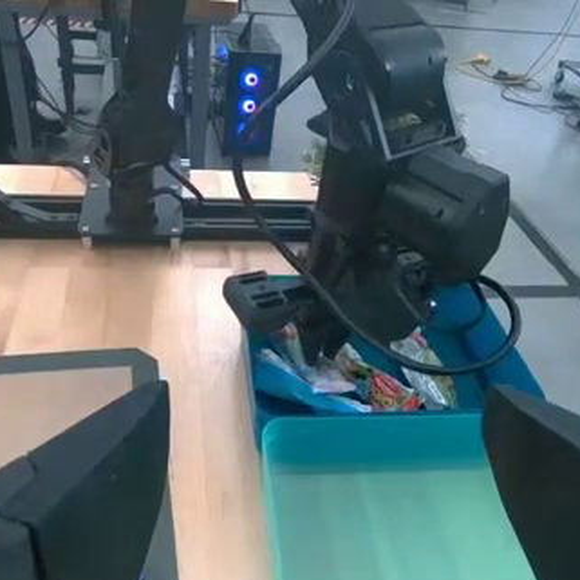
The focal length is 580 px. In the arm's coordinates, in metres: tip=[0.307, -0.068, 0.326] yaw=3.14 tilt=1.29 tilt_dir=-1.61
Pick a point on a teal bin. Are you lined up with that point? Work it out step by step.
Teal bin: at (402, 566)
Spot straight below the gripper: below the picture
Gap right in the picture ≈ 0.129 m
Gap up in the picture ≈ 0.164 m
Picture right, in the arm's axes = (cos(yaw), sin(yaw)) = (cos(3.14), sin(3.14)) = (-1.000, 0.002)
Picture up, in the arm's axes = (-sin(yaw), cos(yaw)) = (-0.002, -1.000)
Move = gap right × picture right + gap up × picture up = 0.129 × (-1.000, 0.002) + 0.164 × (-0.002, -1.000) = (-0.129, -0.164) m
Goal = tip + move = (0.307, -0.068) + (-0.129, -0.164) = (0.178, -0.232) m
Distance to move = √((-0.129)² + (-0.164)²) = 0.209 m
Lined up (within 0.02 m)? 0.209 ≥ 0.02, so no
